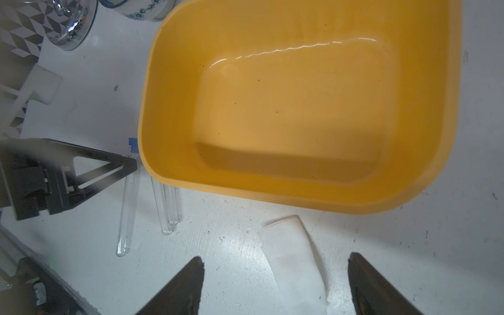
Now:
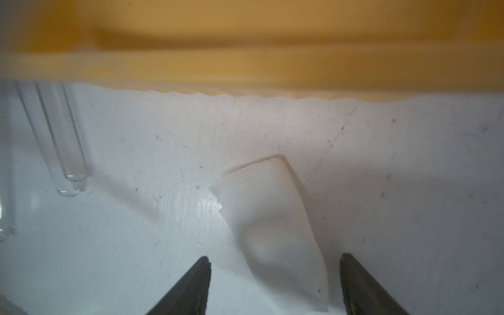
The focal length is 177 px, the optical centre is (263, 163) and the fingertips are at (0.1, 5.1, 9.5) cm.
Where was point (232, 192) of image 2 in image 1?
[269, 236]
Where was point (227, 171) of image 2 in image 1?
[266, 222]
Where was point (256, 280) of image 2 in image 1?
[281, 294]
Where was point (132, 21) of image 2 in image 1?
[219, 141]
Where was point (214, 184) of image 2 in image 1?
[258, 230]
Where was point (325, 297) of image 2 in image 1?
[323, 302]
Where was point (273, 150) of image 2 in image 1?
[292, 211]
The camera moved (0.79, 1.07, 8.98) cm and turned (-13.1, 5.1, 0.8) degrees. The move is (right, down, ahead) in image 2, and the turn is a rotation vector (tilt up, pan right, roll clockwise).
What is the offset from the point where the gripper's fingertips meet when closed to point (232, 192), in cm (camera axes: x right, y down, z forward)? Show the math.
Same point in image 1: (269, 236)
Lens distortion: small
Without the rotation = (269, 236) rotated by (13.1, -5.1, -0.8) degrees = (254, 192)
Shift in x = 254 - 232 = 22 px
Pixels from centre = 254 - 263 = -9 px
Depth = (focal length * move right - pixels from centre * move ahead) / shift = (177 * 0.79 - (-9) * 8.98) / 22 = (139.83 - (-80.82)) / 22 = 220.65 / 22 = 10.0 cm
Right of the camera = (x - centre x) * depth / focal length = (232 - 263) * 10.0 / 177 = -1.8 cm
Down from the camera = (y - centre y) * depth / focal length = (192 - 163) * 10.0 / 177 = 1.6 cm
Offset = (right, down, depth) - fingertips = (-1.8, 1.6, 10.0) - (0.1, 5.1, 9.5) = (-1.9, -3.5, 0.5) cm
Between the fingers? no
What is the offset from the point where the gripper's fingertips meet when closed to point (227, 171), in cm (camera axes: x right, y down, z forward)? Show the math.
Same point in image 1: (266, 222)
Lens distortion: small
Without the rotation = (266, 222) rotated by (13.1, -5.1, -0.8) degrees = (251, 180)
Shift in x = 251 - 227 = 24 px
Pixels from centre = 251 - 263 = -12 px
Depth = (focal length * move right - pixels from centre * move ahead) / shift = (177 * 0.79 - (-12) * 8.98) / 24 = (139.83 - (-107.76)) / 24 = 247.59 / 24 = 10.3 cm
Right of the camera = (x - centre x) * depth / focal length = (227 - 263) * 10.3 / 177 = -2.1 cm
Down from the camera = (y - centre y) * depth / focal length = (171 - 163) * 10.3 / 177 = 0.5 cm
Offset = (right, down, depth) - fingertips = (-2.1, 0.5, 10.3) - (0.1, 5.1, 9.5) = (-2.2, -4.6, 0.8) cm
Between the fingers? no
